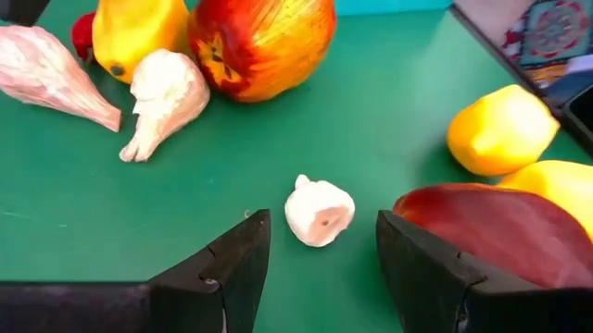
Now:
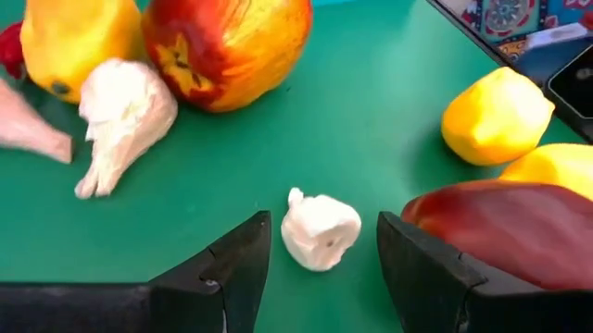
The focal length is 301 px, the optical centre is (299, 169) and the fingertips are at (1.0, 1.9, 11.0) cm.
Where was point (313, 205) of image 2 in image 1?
[314, 188]
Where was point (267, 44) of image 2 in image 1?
[292, 46]
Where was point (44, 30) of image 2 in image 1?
[111, 21]
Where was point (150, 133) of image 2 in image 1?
[185, 114]
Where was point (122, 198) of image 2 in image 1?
[156, 165]
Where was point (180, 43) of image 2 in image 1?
[217, 40]
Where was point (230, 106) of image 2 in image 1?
[254, 98]
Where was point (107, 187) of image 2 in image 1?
[145, 154]
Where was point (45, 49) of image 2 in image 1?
[111, 37]
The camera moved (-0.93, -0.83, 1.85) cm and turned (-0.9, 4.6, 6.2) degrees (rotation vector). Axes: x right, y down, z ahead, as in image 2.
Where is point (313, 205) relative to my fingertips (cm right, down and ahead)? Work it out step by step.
Same point in image 1: (314, 188)
Lens distortion: small
Corrected for the turn = (314, 188) rotated by (0.9, -4.6, -6.2) degrees = (292, 183)
Shift in y = 183 - 205 = -22 px
Pixels from centre = 183 - 169 = 14 px
Depth = (focal length * move down - pixels from centre * move ahead) / shift = (301 * (-0.83) - 14 * 1.85) / (-22) = (-249.83 - 25.9) / (-22) = -275.73 / (-22) = 12.5 cm
Right of the camera = (x - centre x) * depth / focal length = (313 - 299) * 12.5 / 301 = 0.6 cm
Down from the camera = (y - centre y) * depth / focal length = (205 - 169) * 12.5 / 301 = 1.5 cm
Offset = (right, down, depth) - fingertips = (0.6, 1.5, 12.5) - (1.0, 1.9, 11.0) = (-0.4, -0.4, 1.5) cm
Is that point where the fingertips would close? no
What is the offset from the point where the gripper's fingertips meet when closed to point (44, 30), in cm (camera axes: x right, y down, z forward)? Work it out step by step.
Same point in image 1: (111, 21)
Lens distortion: small
Corrected for the turn = (111, 21) rotated by (0.9, -4.6, -6.2) degrees = (57, 30)
Shift in x = 57 - 44 = 13 px
Pixels from centre = 57 - 299 = -242 px
Depth = (focal length * move right - pixels from centre * move ahead) / shift = (301 * (-0.93) - (-242) * 1.85) / 13 = (-279.93 - (-447.7)) / 13 = 167.77 / 13 = 12.9 cm
Right of the camera = (x - centre x) * depth / focal length = (44 - 299) * 12.9 / 301 = -10.9 cm
Down from the camera = (y - centre y) * depth / focal length = (30 - 169) * 12.9 / 301 = -6.0 cm
Offset = (right, down, depth) - fingertips = (-10.9, -6.0, 12.9) - (1.0, 1.9, 11.0) = (-11.9, -7.9, 1.9) cm
Is that point where the fingertips would close? no
